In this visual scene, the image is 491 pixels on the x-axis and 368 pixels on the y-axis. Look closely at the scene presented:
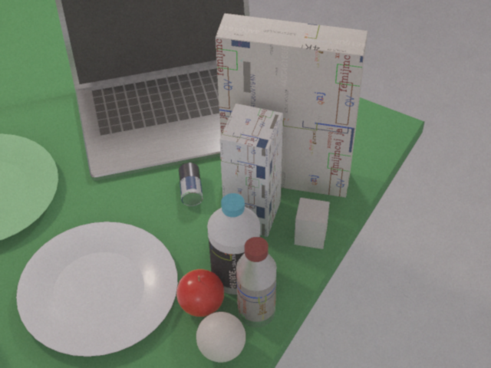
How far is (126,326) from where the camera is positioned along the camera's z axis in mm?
1101

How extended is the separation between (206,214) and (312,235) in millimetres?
171

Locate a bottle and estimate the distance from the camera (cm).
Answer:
[256, 284], 103.0 cm

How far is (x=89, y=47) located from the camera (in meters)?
1.370

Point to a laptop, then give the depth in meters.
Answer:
(146,80), 1.424 meters

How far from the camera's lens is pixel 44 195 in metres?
1.252

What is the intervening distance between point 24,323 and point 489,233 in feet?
4.990

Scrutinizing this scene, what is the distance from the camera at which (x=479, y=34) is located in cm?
283.1

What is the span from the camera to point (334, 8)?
293.9cm

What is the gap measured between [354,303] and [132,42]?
1.038m

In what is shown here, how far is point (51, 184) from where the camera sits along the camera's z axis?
4.145 ft

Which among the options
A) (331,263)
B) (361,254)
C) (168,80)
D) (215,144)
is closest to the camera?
(331,263)

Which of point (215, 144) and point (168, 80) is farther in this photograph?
point (168, 80)

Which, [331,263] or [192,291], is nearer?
[192,291]

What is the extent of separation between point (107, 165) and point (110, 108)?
12.9cm

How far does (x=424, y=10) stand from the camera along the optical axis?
292.6cm

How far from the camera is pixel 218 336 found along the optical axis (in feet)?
3.386

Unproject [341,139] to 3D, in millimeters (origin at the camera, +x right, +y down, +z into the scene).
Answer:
(138, -64, 1164)

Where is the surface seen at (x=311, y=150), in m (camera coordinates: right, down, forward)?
(0.096, -0.049, 1.196)
